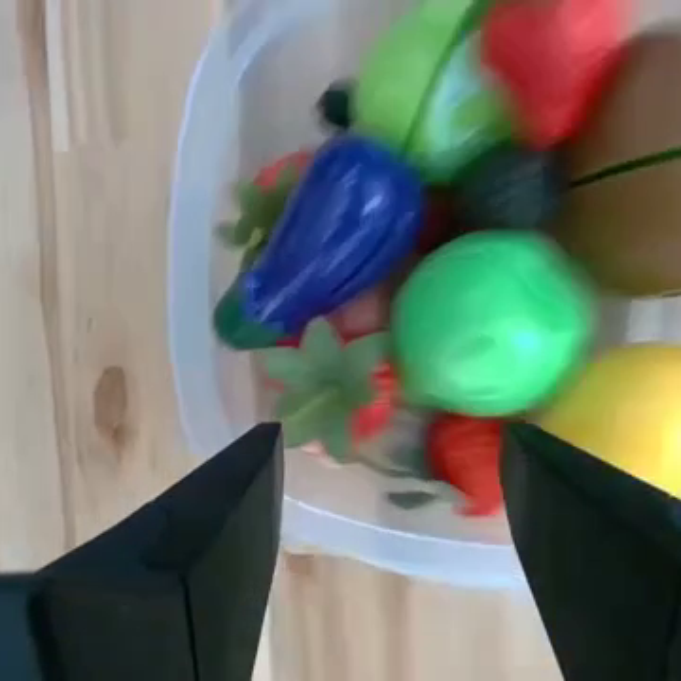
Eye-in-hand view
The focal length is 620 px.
Query: how far the produce at [490, 305] from gripper fingers
Use a full sentence.
Result: The produce at [490, 305] sits 49 millimeters from the gripper's fingertips.
Query: How much up or down, in tool terms, separates the jaws' aim from the strawberry at [549, 38]? Use a full sentence.
Result: According to the wrist camera, the strawberry at [549, 38] sits relative to the claw's center line at 71 millimeters up.
Query: Is the gripper pointing at the yellow lemon at [651, 409] tightly enough, meaning within 50 millimeters? Write 1 for yes and 0 for no.
Result: 0
Query: find the forward offset of the yellow lemon at [651, 409] from the fingertips along the gripper's pointing direction
Use a full sentence.
Result: The forward distance from the fingertips along the gripper's pointing direction to the yellow lemon at [651, 409] is 29 millimeters.
Query: How far ahead of the fingertips is the strawberry at [549, 38], measured along the gripper's pointing direction? Use a full sentence.
Result: The approach depth from the fingertips to the strawberry at [549, 38] is about 48 millimeters.
Query: Is the strawberry at [549, 38] left or right of the gripper, and by how much? Use a full sentence.
Result: For the fingers to line up with the strawberry at [549, 38], the hand should shift 33 millimeters right.
